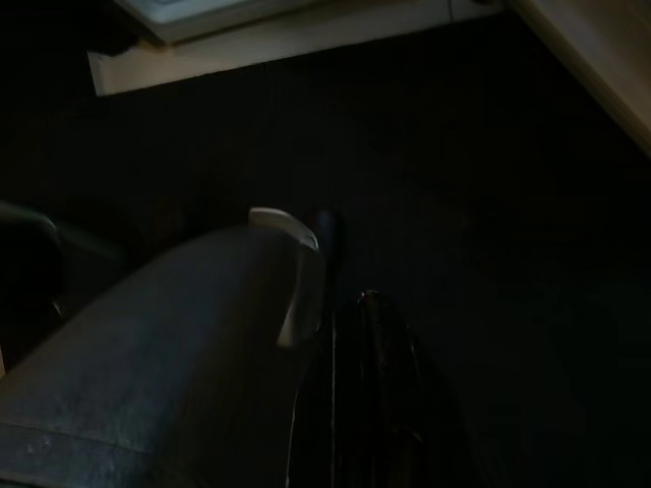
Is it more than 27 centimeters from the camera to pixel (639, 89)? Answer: Yes.
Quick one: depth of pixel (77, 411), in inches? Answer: 3.8 inches.
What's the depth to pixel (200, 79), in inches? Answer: 26.2 inches.
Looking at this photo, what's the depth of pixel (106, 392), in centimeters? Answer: 10.3 centimeters.
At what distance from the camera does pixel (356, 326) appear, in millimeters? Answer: 86 millimeters.
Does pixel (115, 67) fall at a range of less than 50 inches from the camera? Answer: Yes.
